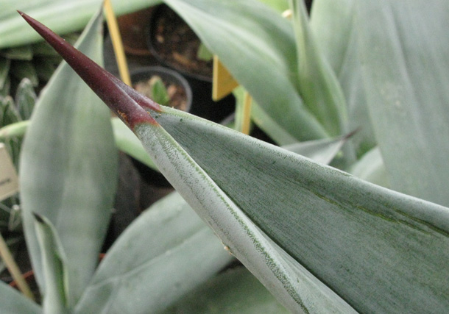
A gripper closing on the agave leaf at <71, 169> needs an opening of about 7.3 centimeters.
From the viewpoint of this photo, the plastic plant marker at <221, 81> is 51.7 centimeters away.
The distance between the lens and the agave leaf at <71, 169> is 46.1 centimeters.
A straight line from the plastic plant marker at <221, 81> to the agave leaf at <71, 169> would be 14.9 centimeters long.
